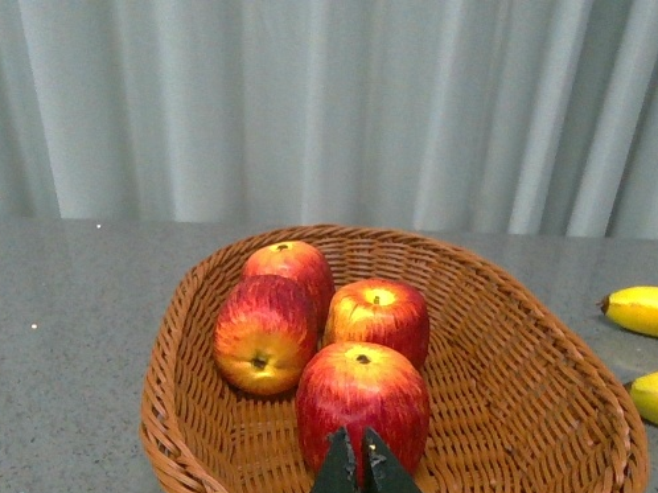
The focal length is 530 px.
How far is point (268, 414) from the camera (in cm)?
32.2
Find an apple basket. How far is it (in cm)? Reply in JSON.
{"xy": [533, 468], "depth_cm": 27.3}
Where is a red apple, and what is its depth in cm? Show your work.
Pixel: (357, 386)
Edge pixels: (296, 413), (428, 413)
Size in the image = 428 - 296 = 132 px
Actual size ≈ 6.4 cm
Distance from the camera = focal length * actual size / size in the image = 530 * 6.4 / 132 = 25.7 cm
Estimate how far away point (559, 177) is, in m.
0.640
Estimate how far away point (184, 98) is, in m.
0.595
